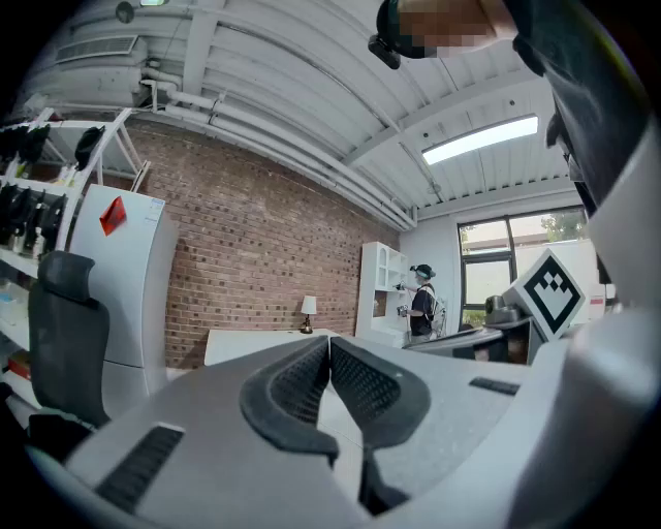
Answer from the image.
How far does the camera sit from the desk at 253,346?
It's roughly 0.97 metres from the lens.
